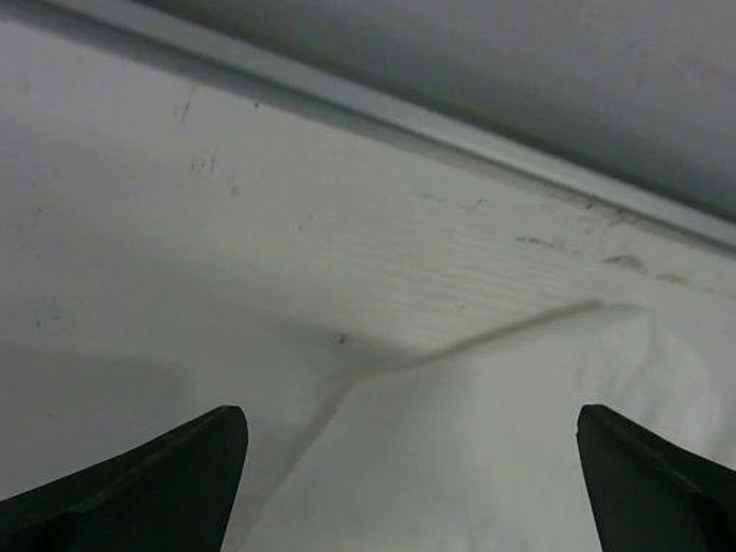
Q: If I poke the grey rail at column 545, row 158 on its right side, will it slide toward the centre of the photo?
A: Yes.
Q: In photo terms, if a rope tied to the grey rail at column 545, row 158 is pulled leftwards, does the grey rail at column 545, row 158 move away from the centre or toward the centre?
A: Toward the centre.
